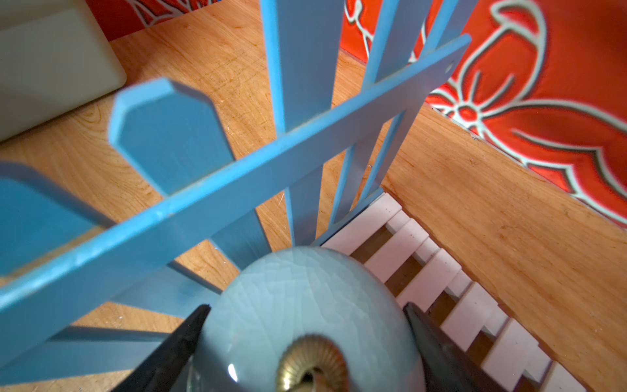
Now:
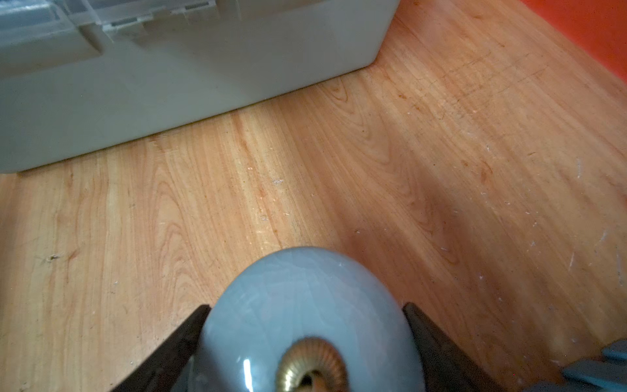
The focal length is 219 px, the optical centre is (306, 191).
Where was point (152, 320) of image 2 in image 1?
out of view
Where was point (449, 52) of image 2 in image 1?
[208, 59]
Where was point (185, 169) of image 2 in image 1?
out of view
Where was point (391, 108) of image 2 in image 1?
hidden
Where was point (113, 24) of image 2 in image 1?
out of view
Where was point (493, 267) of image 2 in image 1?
hidden
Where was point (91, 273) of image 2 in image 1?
out of view
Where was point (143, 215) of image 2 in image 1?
out of view
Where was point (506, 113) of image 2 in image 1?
[248, 96]
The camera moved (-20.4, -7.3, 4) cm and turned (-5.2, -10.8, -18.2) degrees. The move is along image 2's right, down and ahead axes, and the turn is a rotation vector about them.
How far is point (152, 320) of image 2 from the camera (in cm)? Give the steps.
Match in image 1: out of view, so can't triangulate
Depth ≈ 16.7 cm
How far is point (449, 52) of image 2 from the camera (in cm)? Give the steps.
Match in image 1: (208, 59)
Lens distortion: small, but non-square pixels can throw off triangulation
Depth ≈ 28.7 cm
